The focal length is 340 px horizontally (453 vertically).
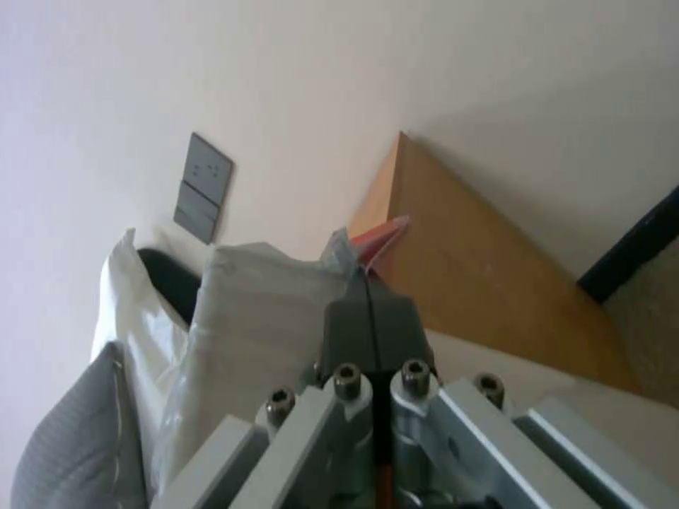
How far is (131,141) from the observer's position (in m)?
0.674

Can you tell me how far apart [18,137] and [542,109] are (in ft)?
3.270

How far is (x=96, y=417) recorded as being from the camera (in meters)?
0.630

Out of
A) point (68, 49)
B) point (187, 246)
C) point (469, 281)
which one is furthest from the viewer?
point (187, 246)

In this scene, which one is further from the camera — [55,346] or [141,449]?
[55,346]

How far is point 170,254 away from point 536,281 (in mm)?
736

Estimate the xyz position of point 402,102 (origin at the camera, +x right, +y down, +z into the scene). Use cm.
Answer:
(9.9, -18.4, 55.0)

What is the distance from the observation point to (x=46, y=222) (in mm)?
800

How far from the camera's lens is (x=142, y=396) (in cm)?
67.3

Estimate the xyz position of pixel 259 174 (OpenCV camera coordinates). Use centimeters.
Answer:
(-15.2, -11.6, 65.5)

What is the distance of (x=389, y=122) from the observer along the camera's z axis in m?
0.567

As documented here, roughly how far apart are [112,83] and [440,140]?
595 millimetres

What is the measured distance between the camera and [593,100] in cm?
50.0

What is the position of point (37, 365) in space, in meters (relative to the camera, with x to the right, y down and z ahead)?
(-0.961, 0.259, 1.081)

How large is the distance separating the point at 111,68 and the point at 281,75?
321 mm

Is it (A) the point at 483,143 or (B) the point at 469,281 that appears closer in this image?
(B) the point at 469,281

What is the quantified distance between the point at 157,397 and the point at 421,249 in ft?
1.893

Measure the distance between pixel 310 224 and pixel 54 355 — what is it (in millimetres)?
935

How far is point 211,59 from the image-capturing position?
57.7 cm

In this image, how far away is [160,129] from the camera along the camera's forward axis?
25.59 inches

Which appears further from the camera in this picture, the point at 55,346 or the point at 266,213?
the point at 55,346

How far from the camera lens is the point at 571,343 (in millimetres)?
467

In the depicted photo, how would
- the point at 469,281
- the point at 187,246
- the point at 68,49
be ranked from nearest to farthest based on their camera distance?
the point at 469,281 → the point at 68,49 → the point at 187,246
